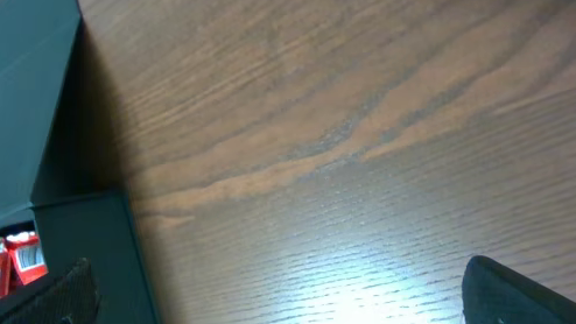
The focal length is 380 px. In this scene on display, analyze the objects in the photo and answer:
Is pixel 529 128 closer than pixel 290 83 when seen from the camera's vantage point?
Yes

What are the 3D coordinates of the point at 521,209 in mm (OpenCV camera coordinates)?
(122, 25, 202)

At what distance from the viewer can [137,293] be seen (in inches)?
12.17

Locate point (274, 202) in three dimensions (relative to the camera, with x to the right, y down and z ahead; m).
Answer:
(-0.009, 0.028, 0.264)

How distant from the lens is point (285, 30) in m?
0.249

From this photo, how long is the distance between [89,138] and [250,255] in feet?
0.625

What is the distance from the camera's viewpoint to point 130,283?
0.306 metres

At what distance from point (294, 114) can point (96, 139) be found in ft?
0.649

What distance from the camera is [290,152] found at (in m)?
0.255

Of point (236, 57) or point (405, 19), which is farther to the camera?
point (236, 57)

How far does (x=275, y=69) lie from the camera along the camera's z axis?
0.836ft

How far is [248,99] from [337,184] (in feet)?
0.282

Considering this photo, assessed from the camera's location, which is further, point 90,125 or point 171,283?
point 90,125

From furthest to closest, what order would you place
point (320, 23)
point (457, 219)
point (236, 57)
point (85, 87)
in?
point (85, 87) → point (236, 57) → point (320, 23) → point (457, 219)

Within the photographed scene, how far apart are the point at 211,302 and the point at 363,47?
0.218 m

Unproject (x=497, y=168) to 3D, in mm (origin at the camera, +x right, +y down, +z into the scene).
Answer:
(111, 3, 205)

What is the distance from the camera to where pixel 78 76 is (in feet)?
1.117

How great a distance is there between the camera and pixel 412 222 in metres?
0.226

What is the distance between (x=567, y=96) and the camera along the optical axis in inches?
7.44

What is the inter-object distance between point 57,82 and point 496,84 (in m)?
0.321

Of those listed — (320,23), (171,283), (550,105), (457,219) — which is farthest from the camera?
(171,283)

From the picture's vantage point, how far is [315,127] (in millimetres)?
246

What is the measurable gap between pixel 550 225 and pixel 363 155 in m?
0.102
